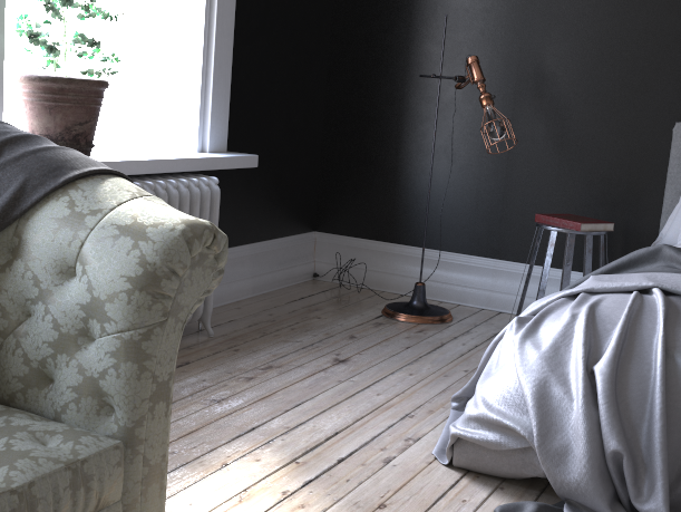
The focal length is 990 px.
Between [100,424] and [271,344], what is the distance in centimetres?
258

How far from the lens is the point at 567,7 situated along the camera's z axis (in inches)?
233

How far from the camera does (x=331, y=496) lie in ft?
10.6

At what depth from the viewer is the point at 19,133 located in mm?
2768

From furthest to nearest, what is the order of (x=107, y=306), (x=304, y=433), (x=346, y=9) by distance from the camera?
(x=346, y=9) > (x=304, y=433) > (x=107, y=306)

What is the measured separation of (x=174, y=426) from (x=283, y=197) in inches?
111

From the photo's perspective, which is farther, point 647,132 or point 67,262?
point 647,132

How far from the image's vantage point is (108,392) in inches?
97.1

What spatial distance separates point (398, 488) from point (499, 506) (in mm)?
395

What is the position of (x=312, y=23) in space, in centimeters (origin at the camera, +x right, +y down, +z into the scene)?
(-18, -149, 640)

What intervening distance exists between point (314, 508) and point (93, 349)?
100 cm

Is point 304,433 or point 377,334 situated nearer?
point 304,433

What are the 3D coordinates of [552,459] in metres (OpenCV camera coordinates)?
(0.68, 0.65, 3.14)

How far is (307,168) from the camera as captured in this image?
6619 millimetres

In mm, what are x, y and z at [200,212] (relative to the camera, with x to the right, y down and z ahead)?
(-692, -214, 4924)

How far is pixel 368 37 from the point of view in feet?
21.4

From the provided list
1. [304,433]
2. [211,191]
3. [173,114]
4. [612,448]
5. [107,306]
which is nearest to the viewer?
[107,306]

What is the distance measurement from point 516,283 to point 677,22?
1.83 meters

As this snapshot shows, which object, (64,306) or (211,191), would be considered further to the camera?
(211,191)

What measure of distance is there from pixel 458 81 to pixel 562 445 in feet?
9.32

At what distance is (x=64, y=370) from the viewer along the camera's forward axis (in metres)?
2.52

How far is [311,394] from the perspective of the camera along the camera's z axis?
4.28 m

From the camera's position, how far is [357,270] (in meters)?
6.71
